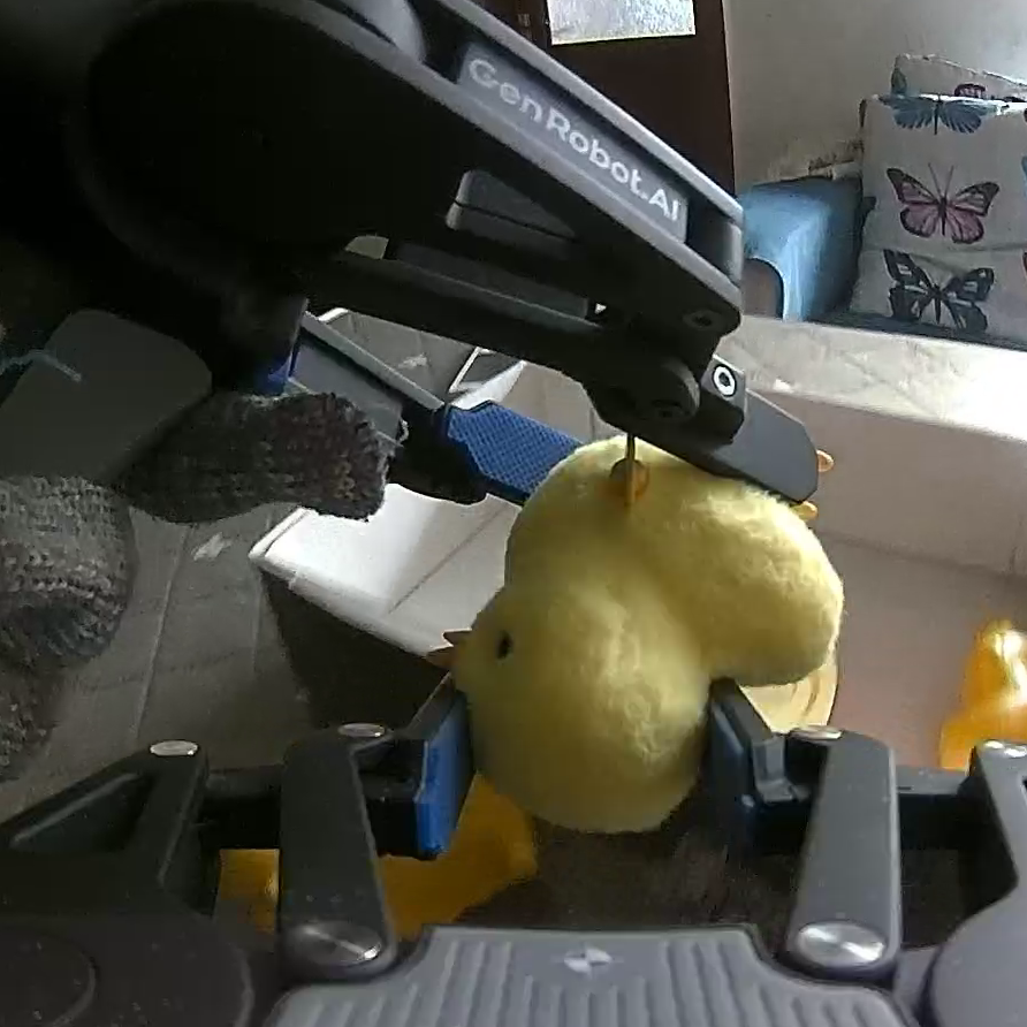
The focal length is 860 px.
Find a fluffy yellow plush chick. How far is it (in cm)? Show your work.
Pixel: (646, 623)
Opposite edges: (480, 770), (765, 491)
Size in pixels = √((765 - 480)² + (770 - 491)²) = 399 px
Physical size ≈ 6.4 cm
Depth = focal length · physical size / size in pixels = 860 · 6.4 / 399 = 13.8 cm
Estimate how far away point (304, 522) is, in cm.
31.0
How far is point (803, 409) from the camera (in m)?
0.359
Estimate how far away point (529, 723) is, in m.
0.119
